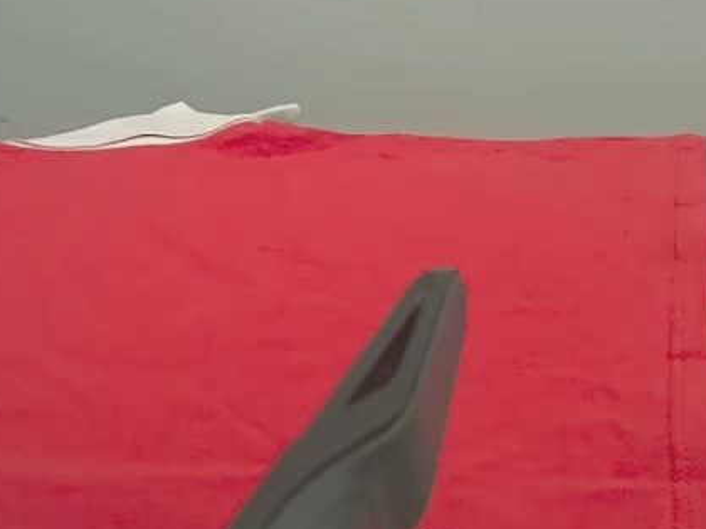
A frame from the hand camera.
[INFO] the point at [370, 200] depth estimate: 0.43 meters
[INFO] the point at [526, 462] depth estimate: 0.26 meters
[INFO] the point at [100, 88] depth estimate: 1.01 meters
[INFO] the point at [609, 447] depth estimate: 0.26 meters
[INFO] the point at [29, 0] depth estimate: 0.98 meters
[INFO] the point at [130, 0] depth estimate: 0.93 meters
